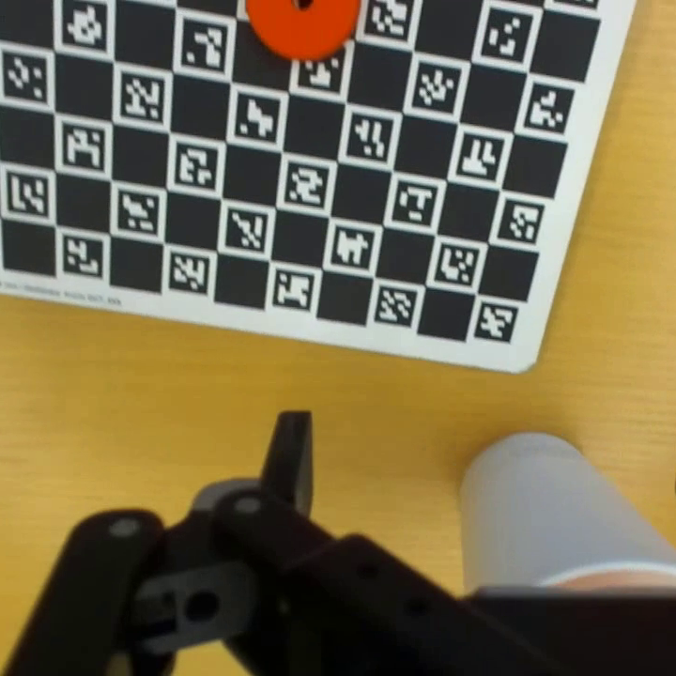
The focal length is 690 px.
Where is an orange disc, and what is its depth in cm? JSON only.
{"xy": [305, 34], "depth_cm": 22.3}
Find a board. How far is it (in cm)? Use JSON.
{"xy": [68, 151], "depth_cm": 24.7}
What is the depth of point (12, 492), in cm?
30.2
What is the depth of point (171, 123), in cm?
24.3
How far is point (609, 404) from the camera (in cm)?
29.2
